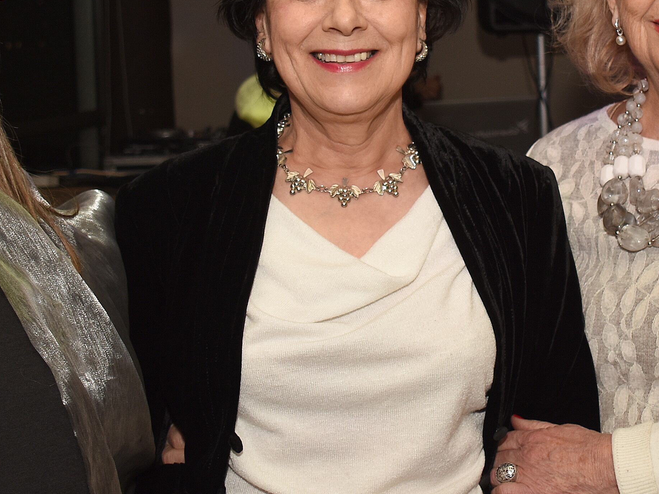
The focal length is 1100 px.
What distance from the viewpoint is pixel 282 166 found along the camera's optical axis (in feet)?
5.89

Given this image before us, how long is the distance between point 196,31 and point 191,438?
5519 mm

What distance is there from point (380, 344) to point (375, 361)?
25mm

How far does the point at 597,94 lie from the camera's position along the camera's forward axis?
17.2ft

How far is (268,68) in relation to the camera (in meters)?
1.87

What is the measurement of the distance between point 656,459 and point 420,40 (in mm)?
751

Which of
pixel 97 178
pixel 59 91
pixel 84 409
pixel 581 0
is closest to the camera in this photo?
pixel 84 409

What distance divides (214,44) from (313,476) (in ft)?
18.3

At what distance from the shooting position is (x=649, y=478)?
5.11 ft

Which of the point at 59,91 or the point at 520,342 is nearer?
the point at 520,342

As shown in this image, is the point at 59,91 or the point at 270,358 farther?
the point at 59,91

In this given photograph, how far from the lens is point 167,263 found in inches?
68.4

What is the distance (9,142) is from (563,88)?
4120 millimetres

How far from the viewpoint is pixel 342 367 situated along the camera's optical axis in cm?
160

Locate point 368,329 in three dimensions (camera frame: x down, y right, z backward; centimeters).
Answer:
(12, 6, -161)

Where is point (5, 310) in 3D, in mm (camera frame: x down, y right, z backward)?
(86, -445, -1528)

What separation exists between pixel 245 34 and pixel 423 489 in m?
0.80

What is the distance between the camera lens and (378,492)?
5.23 ft

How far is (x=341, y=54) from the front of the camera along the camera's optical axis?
64.9 inches

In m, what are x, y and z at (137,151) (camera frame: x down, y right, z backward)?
(-0.43, -0.86, -4.93)

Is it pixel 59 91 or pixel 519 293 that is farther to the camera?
pixel 59 91

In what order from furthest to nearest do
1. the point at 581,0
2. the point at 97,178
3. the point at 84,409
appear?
the point at 97,178 > the point at 581,0 > the point at 84,409

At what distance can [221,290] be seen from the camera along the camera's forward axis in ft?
5.44
